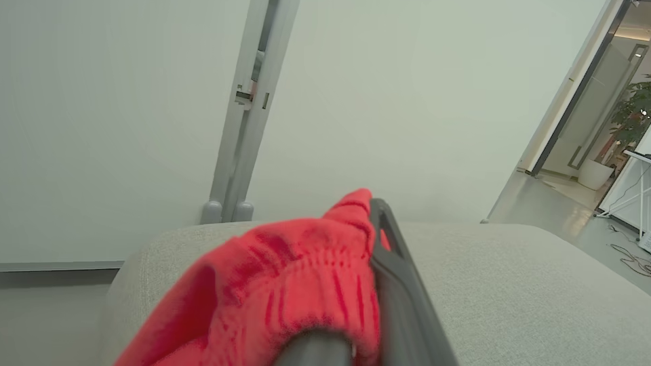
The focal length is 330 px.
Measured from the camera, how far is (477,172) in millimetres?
1124

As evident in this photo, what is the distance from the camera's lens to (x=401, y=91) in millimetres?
840

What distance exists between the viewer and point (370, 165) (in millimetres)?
913

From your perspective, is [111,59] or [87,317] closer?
[111,59]

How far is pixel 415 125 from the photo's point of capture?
2.990 feet

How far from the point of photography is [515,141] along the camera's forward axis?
3.709 feet

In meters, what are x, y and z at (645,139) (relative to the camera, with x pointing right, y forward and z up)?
(3.037, 2.812, 0.409)

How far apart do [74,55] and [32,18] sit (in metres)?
0.069

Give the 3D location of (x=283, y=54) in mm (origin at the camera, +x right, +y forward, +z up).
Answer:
(-86, 689, 265)

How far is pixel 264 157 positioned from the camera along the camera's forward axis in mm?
779

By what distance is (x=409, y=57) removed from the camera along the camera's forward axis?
804mm

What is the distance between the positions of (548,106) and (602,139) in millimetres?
4017

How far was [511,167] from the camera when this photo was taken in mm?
1186

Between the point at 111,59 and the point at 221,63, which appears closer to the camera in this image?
the point at 111,59

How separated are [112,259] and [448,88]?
3.018 ft

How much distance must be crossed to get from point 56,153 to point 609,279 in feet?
3.966

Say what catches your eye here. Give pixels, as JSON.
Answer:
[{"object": "red fabric", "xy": [260, 316]}]
